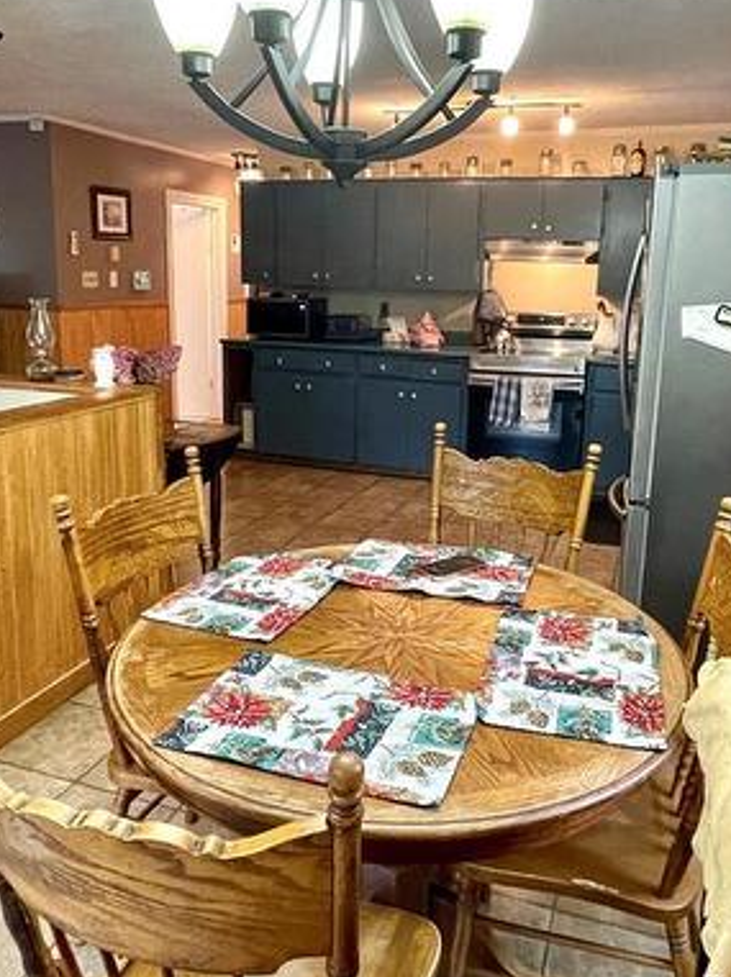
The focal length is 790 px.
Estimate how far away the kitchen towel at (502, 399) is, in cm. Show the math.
Endpoints: (507, 375), (503, 429)
True span ≈ 35.6 cm
Span in the image = √((507 - 503)² + (429 - 375)²) = 54 px
Depth = focal length × true span / span in the image = 790 × 35.6 / 54 = 520.8 cm
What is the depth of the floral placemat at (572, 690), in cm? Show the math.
Endpoints: (478, 700), (664, 699)
True span ≈ 31.8 cm
Span in the image = √((664 - 478)² + (700 - 699)²) = 186 px
Depth = focal length × true span / span in the image = 790 × 31.8 / 186 = 135.1 cm
